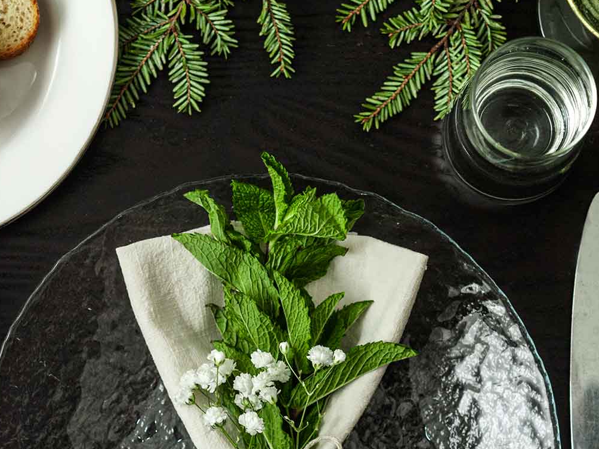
Operator: Depth of the clear glass tumbler at 520,119 from the viewer?
A: 36.4 inches B: 20.0 inches
Robot: B: 20.0 inches
Operator: What distance is the mint sprig from the camera at?
A: 10.0 inches B: 53.7 inches C: 17.5 inches D: 30.6 inches
Robot: C: 17.5 inches
Operator: Estimate how far the mint sprig at 276,328 lies from the clear glass tumbler at 520,119 in the physical scene.
A: 27.8 inches B: 6.2 inches C: 58.5 inches D: 13.2 inches
Robot: B: 6.2 inches
Operator: How far from the surface at 315,22 is the surface at 133,350?
A: 6.8 inches B: 3.9 inches
Robot: A: 6.8 inches
Operator: If you measured straight from the surface at 211,74 to the surface at 58,112 with a ruler, what would you get?
A: 0.7 inches B: 0.4 inches C: 1.4 inches D: 2.8 inches
Robot: D: 2.8 inches
Operator: Compute the depth of the surface at 315,22 in camera coordinates.
A: 11.4 inches B: 20.2 inches C: 63.3 inches D: 35.7 inches
Robot: B: 20.2 inches
